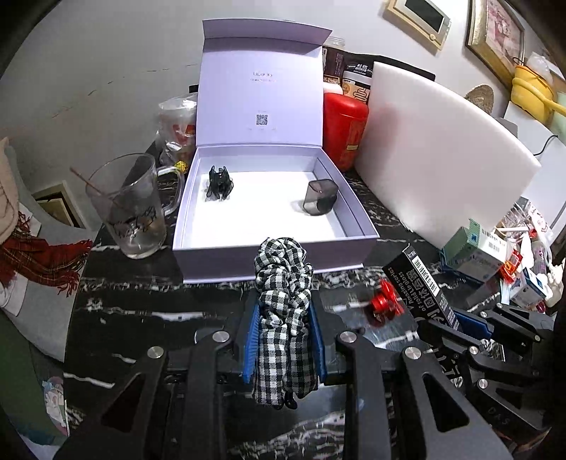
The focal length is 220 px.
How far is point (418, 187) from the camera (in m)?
0.303
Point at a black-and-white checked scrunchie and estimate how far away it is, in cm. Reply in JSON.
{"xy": [283, 280], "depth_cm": 10.7}
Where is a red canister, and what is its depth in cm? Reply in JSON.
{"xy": [345, 131], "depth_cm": 35.5}
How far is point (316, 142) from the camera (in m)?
0.367
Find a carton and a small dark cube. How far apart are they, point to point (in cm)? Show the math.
Carton: pixel (421, 287), depth ≈ 12.7 cm
Small dark cube: pixel (319, 196), depth ≈ 30.0 cm
Gap in the image plane ≈ 10.3 cm
Depth gap = 30.0 − 12.7 = 17.3 cm
Distance = √(gap in the image plane² + depth gap²) = √(10.3² + 17.3²) = 20.1 cm
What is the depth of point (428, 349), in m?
0.199
